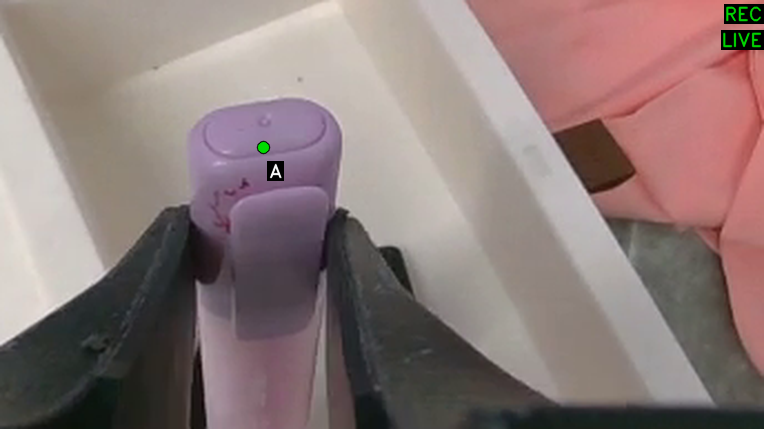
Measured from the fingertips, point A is 0.9 in away.
